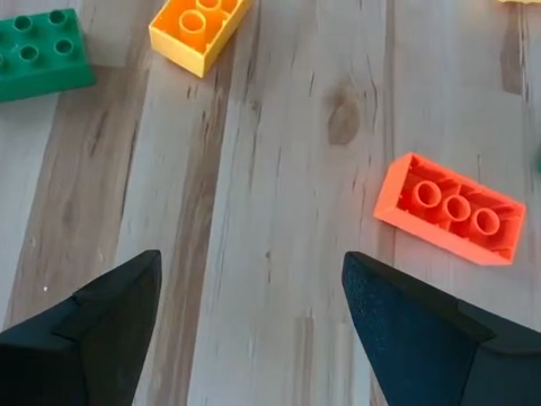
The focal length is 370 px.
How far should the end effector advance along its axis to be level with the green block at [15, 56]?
8.7cm
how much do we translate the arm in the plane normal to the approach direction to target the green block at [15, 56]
left 10.9cm; up 6.3cm
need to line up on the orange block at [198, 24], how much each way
left 2.4cm; up 7.9cm
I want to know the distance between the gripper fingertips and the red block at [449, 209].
12.6cm
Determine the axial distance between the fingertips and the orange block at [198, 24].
10.6cm
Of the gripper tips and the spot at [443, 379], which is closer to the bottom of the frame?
the spot at [443, 379]
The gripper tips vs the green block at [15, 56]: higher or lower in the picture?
lower
